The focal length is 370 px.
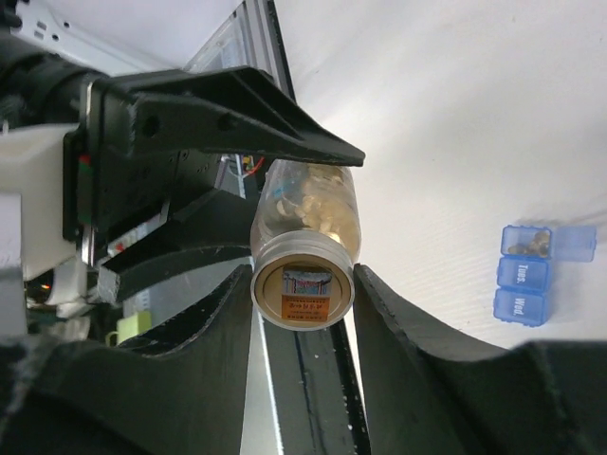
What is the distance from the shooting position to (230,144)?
0.511 feet

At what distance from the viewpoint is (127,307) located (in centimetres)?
84.4

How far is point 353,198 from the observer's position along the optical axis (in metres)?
0.179

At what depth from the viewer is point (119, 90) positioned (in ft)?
0.391

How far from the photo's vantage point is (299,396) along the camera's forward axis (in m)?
0.480

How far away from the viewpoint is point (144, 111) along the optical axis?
0.121m

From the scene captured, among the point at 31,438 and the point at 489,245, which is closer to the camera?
the point at 31,438

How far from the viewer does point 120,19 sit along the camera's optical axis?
72.2 centimetres

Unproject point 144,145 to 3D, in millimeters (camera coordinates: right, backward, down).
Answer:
(-56, -128, -27)

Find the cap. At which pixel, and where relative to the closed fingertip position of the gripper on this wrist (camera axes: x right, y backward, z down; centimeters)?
[302, 313], offset (0.0, 1.2, 1.7)

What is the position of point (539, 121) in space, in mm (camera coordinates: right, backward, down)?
(222, -348, -96)

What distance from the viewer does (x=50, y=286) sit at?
3.112 ft

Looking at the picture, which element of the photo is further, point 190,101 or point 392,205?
point 392,205

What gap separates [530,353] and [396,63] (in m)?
0.494

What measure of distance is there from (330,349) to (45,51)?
19.6cm

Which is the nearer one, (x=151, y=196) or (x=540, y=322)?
(x=151, y=196)

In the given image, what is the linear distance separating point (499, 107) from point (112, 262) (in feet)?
1.244

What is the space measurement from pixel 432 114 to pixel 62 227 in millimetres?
390
